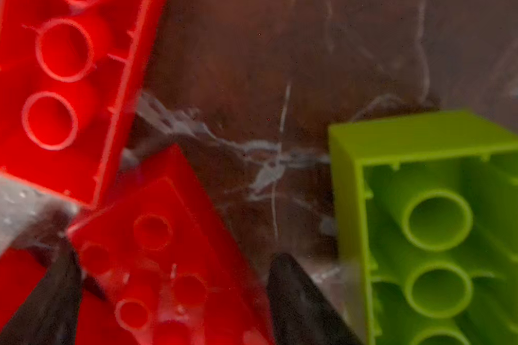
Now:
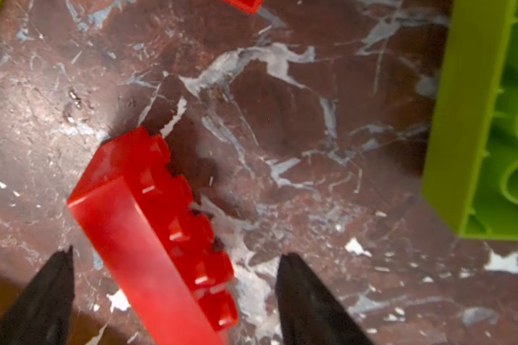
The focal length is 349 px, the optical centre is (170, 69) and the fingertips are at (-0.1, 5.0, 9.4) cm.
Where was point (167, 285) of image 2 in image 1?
out of view
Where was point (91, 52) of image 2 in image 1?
out of view
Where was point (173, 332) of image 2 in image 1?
out of view
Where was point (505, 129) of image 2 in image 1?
[405, 291]
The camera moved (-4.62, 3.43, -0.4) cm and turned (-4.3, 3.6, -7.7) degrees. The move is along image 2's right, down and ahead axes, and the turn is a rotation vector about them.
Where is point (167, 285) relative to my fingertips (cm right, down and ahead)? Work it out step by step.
Match in image 1: out of view, so can't triangulate
Depth by eye: about 10.2 cm
Right of the camera: about -0.1 cm
Down from the camera: about 5.9 cm
From the fingertips = (right, down, depth) - fingertips = (-0.1, 5.9, 10.2) - (-0.1, 5.0, 9.4) = (0.0, 0.9, 0.8) cm
Is that point where the fingertips would close? maybe
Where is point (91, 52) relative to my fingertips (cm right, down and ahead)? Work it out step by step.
Match in image 1: out of view, so can't triangulate
Depth by eye: about 11.7 cm
Right of the camera = (x - centre x) * depth / focal length = (91 - 170) * 11.7 / 349 = -2.6 cm
Down from the camera = (y - centre y) * depth / focal length = (52 - 69) * 11.7 / 349 = -0.6 cm
From the fingertips = (right, down, depth) - fingertips = (-2.6, -0.6, 11.7) - (-0.1, 5.0, 9.4) = (-2.5, -5.6, 2.3) cm
Is that point where the fingertips would close? no
